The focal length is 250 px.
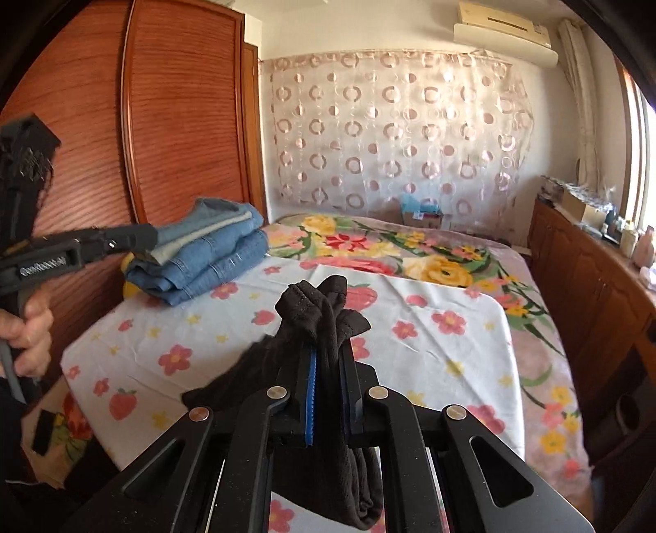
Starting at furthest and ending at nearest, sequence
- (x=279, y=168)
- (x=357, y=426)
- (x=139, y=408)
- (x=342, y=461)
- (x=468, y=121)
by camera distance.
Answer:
(x=279, y=168) → (x=468, y=121) → (x=139, y=408) → (x=342, y=461) → (x=357, y=426)

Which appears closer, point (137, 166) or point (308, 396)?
point (308, 396)

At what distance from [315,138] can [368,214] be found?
2.776 ft

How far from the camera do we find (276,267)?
541mm

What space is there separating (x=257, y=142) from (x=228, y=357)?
2.373m

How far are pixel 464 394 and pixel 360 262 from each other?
2.956ft

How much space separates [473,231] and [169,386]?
2.293 metres

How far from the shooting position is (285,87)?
184.9 centimetres

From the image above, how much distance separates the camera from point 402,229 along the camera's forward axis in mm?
1445

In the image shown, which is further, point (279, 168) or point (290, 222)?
point (279, 168)

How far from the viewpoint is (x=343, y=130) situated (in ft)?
6.335

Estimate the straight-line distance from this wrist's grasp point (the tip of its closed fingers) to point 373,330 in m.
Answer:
0.250

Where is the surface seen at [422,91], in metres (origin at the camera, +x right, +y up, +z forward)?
(0.785, 1.527, 1.519)

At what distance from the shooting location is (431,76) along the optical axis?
142.0 cm

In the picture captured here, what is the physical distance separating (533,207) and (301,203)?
2192mm

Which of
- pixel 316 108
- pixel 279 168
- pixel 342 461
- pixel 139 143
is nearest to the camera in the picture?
pixel 342 461

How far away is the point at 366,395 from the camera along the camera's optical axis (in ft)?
0.244

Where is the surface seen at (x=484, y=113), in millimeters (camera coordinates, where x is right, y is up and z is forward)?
(1272, 1341, 1405)

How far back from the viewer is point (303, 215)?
1.610 m

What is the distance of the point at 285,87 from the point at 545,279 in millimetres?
2707

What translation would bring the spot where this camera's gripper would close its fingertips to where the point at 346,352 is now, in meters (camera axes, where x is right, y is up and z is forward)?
(0.008, 0.008, -0.026)

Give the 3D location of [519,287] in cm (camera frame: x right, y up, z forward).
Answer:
(91.0, -2.2, 94.9)

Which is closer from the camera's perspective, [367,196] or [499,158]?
[499,158]

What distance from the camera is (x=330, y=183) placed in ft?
7.306

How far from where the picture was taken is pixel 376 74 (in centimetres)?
156.3

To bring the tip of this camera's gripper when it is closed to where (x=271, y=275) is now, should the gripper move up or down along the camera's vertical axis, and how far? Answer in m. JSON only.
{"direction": "up", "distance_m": 0.051}

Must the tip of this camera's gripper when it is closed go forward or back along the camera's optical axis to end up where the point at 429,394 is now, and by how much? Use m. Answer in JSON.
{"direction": "forward", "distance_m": 0.137}
